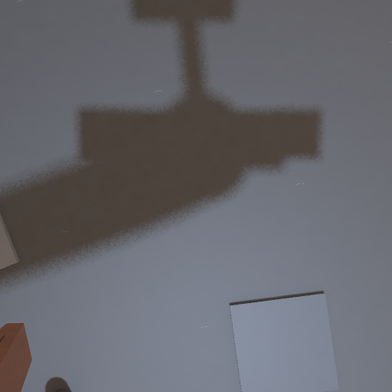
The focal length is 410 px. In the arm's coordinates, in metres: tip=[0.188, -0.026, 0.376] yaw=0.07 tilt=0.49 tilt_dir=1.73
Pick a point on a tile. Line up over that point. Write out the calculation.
Tile: at (284, 346)
Spot straight below the gripper: (205, 246)
Error right in the picture ≈ 0.071 m
Error up in the picture ≈ -0.090 m
Picture right, in the arm's axes = (cos(yaw), sin(yaw)) = (cos(0.07), sin(0.07)) = (0.998, 0.070)
Picture up, in the arm's axes = (-sin(yaw), cos(yaw)) = (-0.070, 0.998)
Move = error right * picture right + error up * picture up = 0.071 * (0.998, 0.070) + (-0.090) * (-0.070, 0.998) = (0.077, -0.085) m
Target = tip + move = (0.188, -0.026) + (0.077, -0.085) = (0.265, -0.111) m
Length of the move = sqrt(0.077^2 + (-0.085)^2) = 0.115 m
Lined up to begin with (within 0.02 m)? 0.115 >= 0.02, so no
